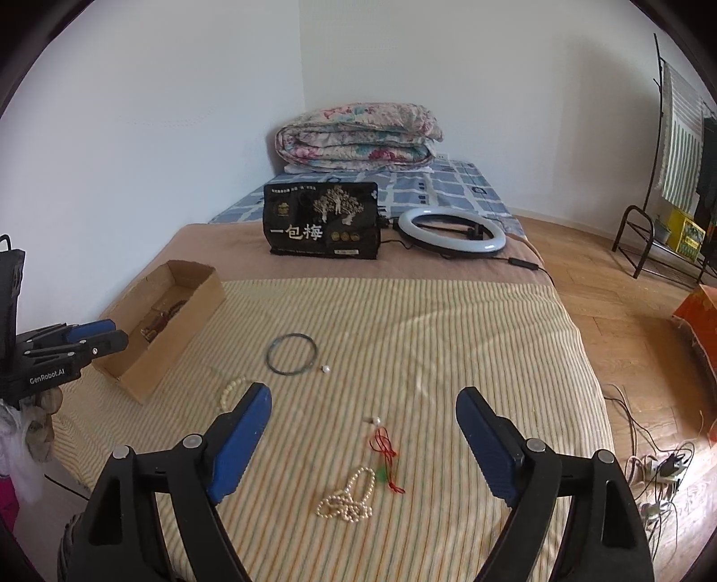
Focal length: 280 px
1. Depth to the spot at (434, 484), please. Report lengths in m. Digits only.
0.229
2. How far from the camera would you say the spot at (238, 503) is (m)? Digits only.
0.213
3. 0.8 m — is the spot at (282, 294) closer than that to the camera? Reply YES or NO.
YES
